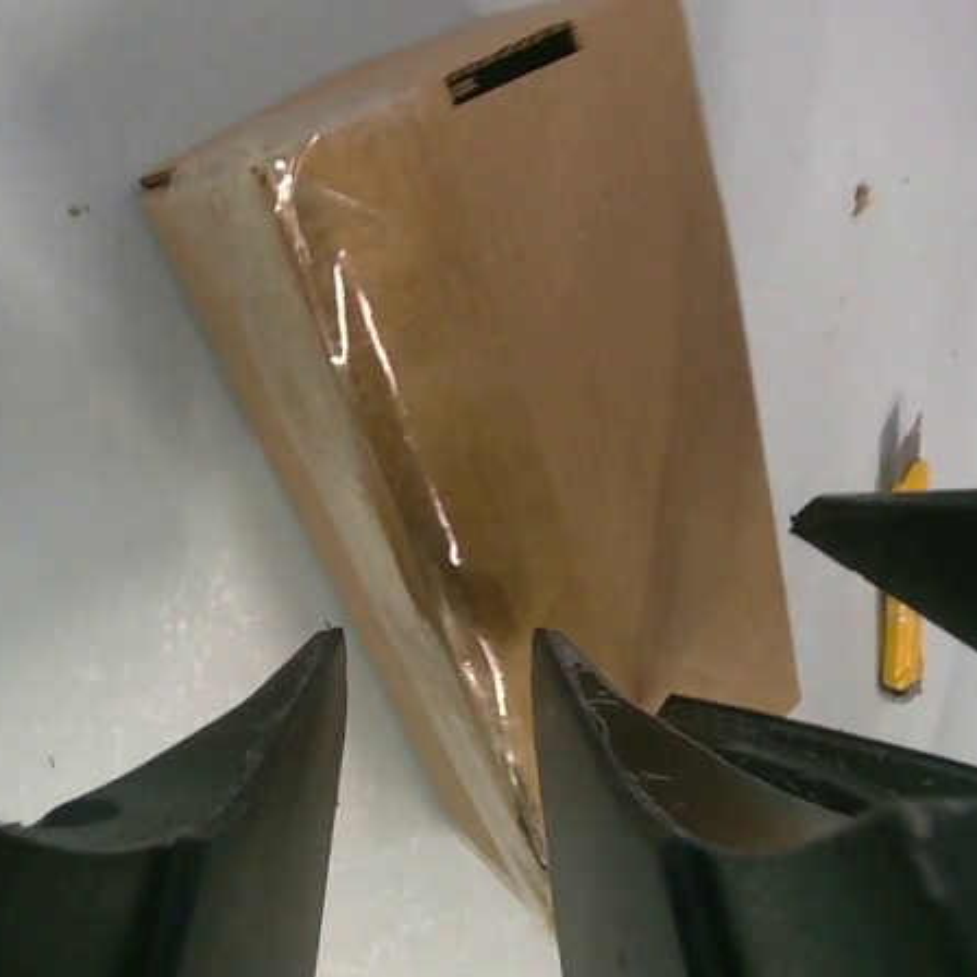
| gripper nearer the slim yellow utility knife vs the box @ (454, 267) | The box |
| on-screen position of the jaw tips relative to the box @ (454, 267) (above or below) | Below |
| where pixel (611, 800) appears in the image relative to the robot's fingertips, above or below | Below |
